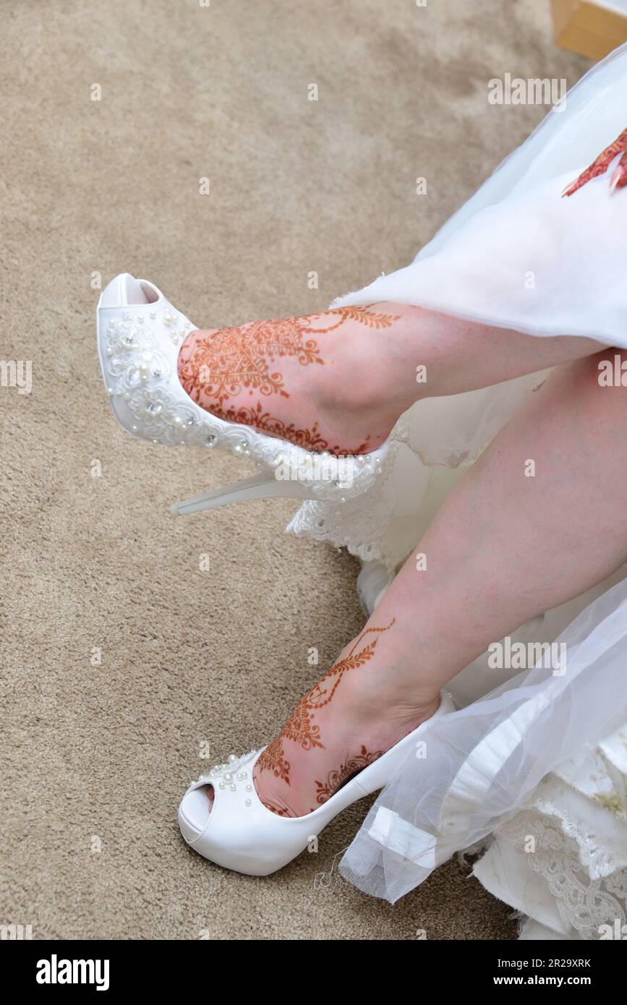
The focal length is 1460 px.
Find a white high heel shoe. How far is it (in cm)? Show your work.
Location: (183, 421)
Opposite edges: (97, 322), (342, 499)
Apparent span = √((342 − 97)² + (499 − 322)²) = 302 px
Real span ≈ 21.0 cm
Distance = focal length × real span / apparent span = 1460 × 21.0 / 302 = 101.5 cm
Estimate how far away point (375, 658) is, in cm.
104.5
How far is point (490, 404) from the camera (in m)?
1.104
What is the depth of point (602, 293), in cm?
91.3
